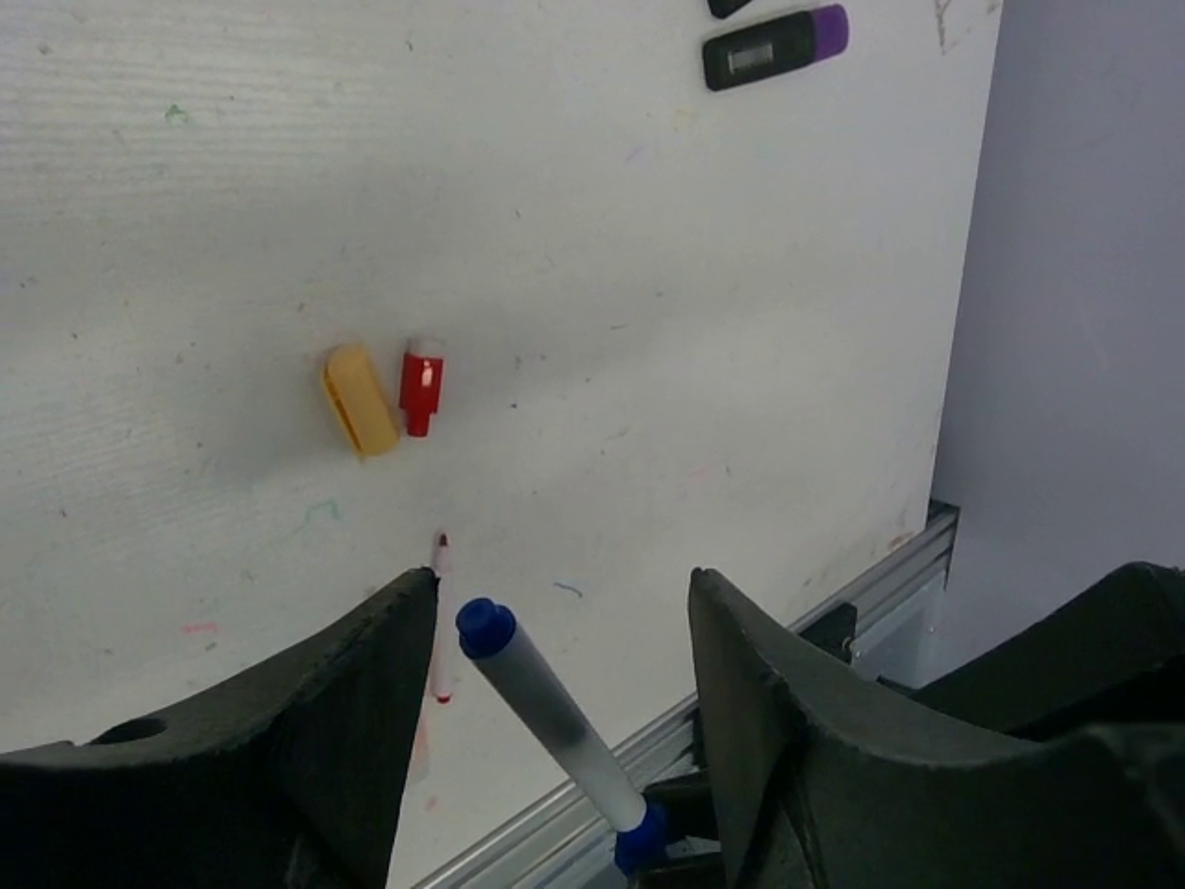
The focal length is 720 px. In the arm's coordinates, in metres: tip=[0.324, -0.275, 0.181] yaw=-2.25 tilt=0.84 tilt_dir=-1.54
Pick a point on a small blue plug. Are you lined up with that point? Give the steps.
Small blue plug: pixel (486, 628)
Where the gripper would land, going straight down: (284, 399)
Gap right in the picture ≈ -0.030 m (measured in the arm's xy plane; from this camera angle, the point appears right of the landing spot)
Gap up in the picture ≈ 0.007 m (measured in the arm's xy plane; from this camera angle, the point appears below the landing spot)
Picture right, in the arm's axes = (cos(yaw), sin(yaw)) = (cos(-2.25), sin(-2.25)) = (-0.628, -0.778)
Picture up, in the arm's axes = (-sin(yaw), cos(yaw)) = (0.778, -0.628)
Move = gap right · picture right + gap up · picture up = -0.030 · (-0.628, -0.778) + 0.007 · (0.778, -0.628) = (0.024, 0.019) m
Target = tip + move = (0.324, -0.275) + (0.024, 0.019) = (0.348, -0.256) m
Length of the move = √(0.024² + 0.019²) = 0.031 m
Lined up (within 0.02 m)? 0.031 ≥ 0.02, so no
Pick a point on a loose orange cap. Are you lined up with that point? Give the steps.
Loose orange cap: pixel (361, 397)
Where the gripper would land, going straight down: (284, 399)
Gap right in the picture ≈ 0.022 m
Gap up in the picture ≈ 0.002 m
Picture right, in the arm's axes = (cos(yaw), sin(yaw)) = (cos(-2.25), sin(-2.25)) = (-0.628, -0.778)
Picture up, in the arm's axes = (-sin(yaw), cos(yaw)) = (0.778, -0.628)
Move = gap right · picture right + gap up · picture up = 0.022 · (-0.628, -0.778) + 0.002 · (0.778, -0.628) = (-0.012, -0.018) m
Target = tip + move = (0.324, -0.275) + (-0.012, -0.018) = (0.312, -0.293) m
Length of the move = √((-0.012)² + (-0.018)²) = 0.022 m
Lined up (within 0.02 m)? 0.022 ≥ 0.02, so no
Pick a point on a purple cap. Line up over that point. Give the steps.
Purple cap: pixel (830, 30)
Where the gripper would land, going straight down: (284, 399)
Gap right in the picture ≈ 0.302 m
Gap up in the picture ≈ 0.161 m
Picture right, in the arm's axes = (cos(yaw), sin(yaw)) = (cos(-2.25), sin(-2.25)) = (-0.628, -0.778)
Picture up, in the arm's axes = (-sin(yaw), cos(yaw)) = (0.778, -0.628)
Move = gap right · picture right + gap up · picture up = 0.302 · (-0.628, -0.778) + 0.161 · (0.778, -0.628) = (-0.064, -0.336) m
Target = tip + move = (0.324, -0.275) + (-0.064, -0.336) = (0.260, -0.611) m
Length of the move = √((-0.064)² + (-0.336)²) = 0.342 m
Lined up already (within 0.02 m)? 0.342 ≥ 0.02, so no
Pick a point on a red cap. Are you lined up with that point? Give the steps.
Red cap: pixel (423, 388)
Where the gripper would land, going straight down: (284, 399)
Gap right in the picture ≈ 0.051 m
Gap up in the picture ≈ -0.001 m
Picture right, in the arm's axes = (cos(yaw), sin(yaw)) = (cos(-2.25), sin(-2.25)) = (-0.628, -0.778)
Picture up, in the arm's axes = (-sin(yaw), cos(yaw)) = (0.778, -0.628)
Move = gap right · picture right + gap up · picture up = 0.051 · (-0.628, -0.778) + (-0.001) · (0.778, -0.628) = (-0.033, -0.039) m
Target = tip + move = (0.324, -0.275) + (-0.033, -0.039) = (0.291, -0.314) m
Length of the move = √((-0.033)² + (-0.039)²) = 0.051 m
Lined up (within 0.02 m)? 0.051 ≥ 0.02, so no
